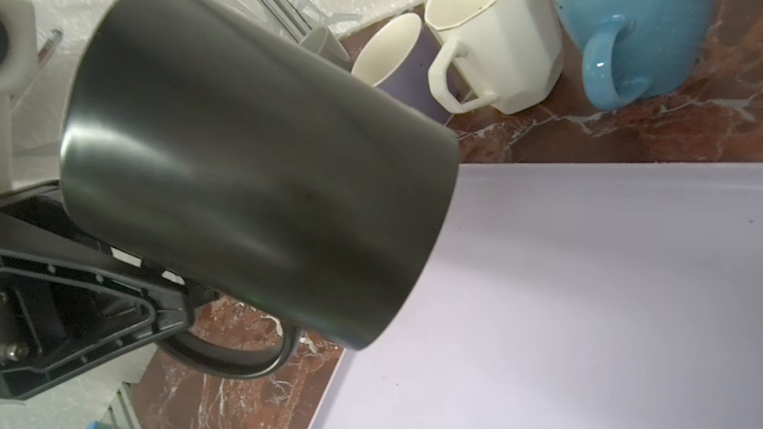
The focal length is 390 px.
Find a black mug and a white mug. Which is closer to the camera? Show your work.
Black mug: at (244, 167), depth ≈ 9.9 cm
White mug: at (492, 22), depth ≈ 27.5 cm
Depths: 9.9 < 27.5
Closer: black mug
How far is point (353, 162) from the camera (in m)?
0.104
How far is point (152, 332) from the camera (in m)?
0.153
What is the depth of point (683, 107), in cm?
26.1
